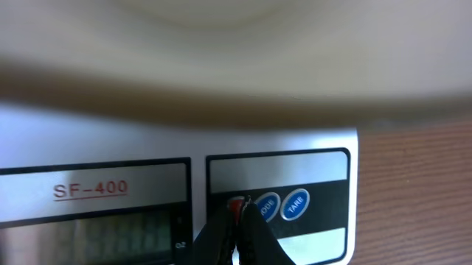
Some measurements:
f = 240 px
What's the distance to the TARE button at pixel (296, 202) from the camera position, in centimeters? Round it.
Approximately 10 cm.
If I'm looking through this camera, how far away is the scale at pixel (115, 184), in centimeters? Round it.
8 cm or so.
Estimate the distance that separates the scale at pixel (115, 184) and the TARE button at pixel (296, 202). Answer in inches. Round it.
~3 in
